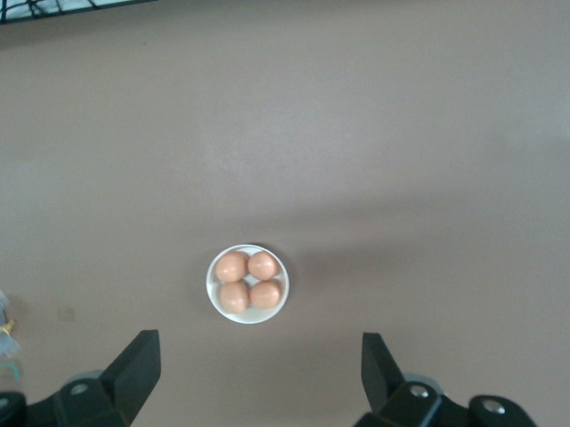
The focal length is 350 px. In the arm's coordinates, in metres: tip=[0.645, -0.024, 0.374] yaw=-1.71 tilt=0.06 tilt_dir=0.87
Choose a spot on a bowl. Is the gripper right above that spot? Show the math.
Bowl: pixel (211, 286)
Where the gripper would land: (289, 232)
Offset right in the image ≈ -0.117 m
Offset up in the image ≈ -0.076 m
Image right, in the arm's axes = (cos(yaw), sin(yaw)) = (cos(-1.71), sin(-1.71)) = (-0.139, -0.990)
Image up, in the arm's axes = (-sin(yaw), cos(yaw)) = (0.990, -0.139)
Move = offset right · image right + offset up · image up = -0.117 · (-0.139, -0.990) + (-0.076) · (0.990, -0.139) = (-0.059, 0.126) m
Target = tip + move = (0.645, -0.024) + (-0.059, 0.126) = (0.586, 0.102) m
Length of the move = √((-0.059)² + 0.126²) = 0.139 m
Lined up (within 0.02 m)? 0.139 ≥ 0.02, so no
